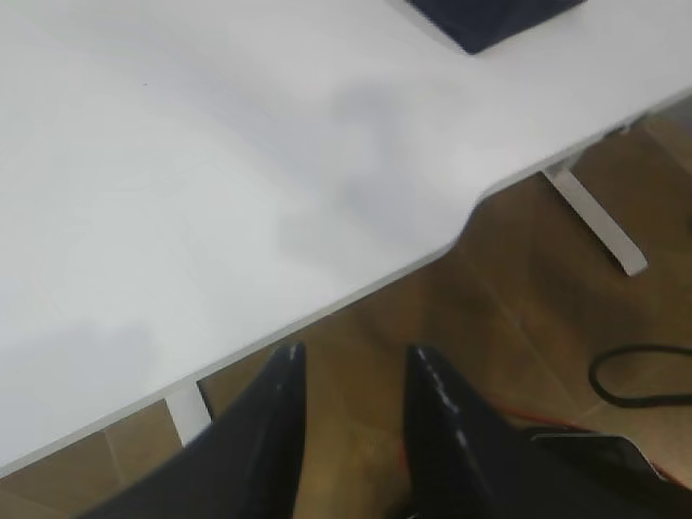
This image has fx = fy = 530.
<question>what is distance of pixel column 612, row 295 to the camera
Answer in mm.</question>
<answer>1269</answer>
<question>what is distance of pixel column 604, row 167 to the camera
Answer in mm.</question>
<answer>1445</answer>
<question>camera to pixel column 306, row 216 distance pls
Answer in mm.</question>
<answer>377</answer>
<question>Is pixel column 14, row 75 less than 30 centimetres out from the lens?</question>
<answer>no</answer>
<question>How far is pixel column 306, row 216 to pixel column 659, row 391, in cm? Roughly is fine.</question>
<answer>111</answer>
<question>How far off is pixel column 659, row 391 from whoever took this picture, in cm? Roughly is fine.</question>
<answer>116</answer>
